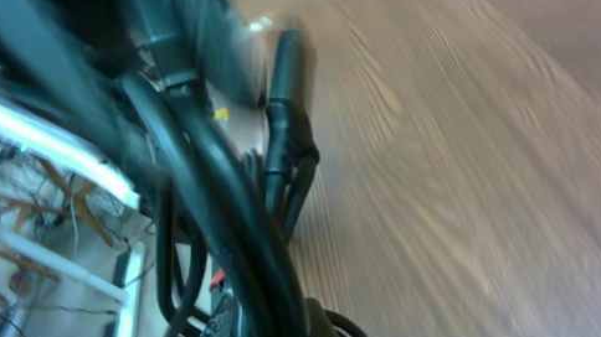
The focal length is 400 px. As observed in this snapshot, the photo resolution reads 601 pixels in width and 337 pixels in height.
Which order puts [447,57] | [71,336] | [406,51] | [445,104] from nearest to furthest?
[445,104] < [447,57] < [406,51] < [71,336]

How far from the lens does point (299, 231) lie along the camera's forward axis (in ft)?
1.54

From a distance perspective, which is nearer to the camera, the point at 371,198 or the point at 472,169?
the point at 472,169

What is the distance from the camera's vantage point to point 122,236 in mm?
2018

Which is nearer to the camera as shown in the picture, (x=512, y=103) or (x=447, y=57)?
(x=512, y=103)

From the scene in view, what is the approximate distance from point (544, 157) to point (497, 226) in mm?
81

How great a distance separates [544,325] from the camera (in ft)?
0.98

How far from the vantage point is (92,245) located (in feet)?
6.93

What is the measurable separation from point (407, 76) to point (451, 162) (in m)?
0.17

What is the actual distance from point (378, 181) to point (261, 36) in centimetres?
51.8

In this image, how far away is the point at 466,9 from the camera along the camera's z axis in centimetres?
56.4

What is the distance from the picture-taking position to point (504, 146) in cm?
40.5

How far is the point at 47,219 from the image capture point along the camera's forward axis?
237.6cm

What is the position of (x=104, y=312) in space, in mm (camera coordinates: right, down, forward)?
(-866, 640, 1740)

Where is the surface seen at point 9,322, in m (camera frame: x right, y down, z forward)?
(-1.346, 0.715, 1.794)

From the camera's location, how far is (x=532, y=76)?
17.29 inches

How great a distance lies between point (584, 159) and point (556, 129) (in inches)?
1.64

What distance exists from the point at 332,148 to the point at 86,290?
1.85 meters

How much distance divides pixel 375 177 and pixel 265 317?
404 mm

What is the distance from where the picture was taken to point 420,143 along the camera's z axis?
0.46m

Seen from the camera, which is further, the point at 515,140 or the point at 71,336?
the point at 71,336

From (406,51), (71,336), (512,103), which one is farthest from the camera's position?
(71,336)

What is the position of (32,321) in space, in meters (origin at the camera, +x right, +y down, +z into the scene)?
(-1.342, 0.769, 1.952)
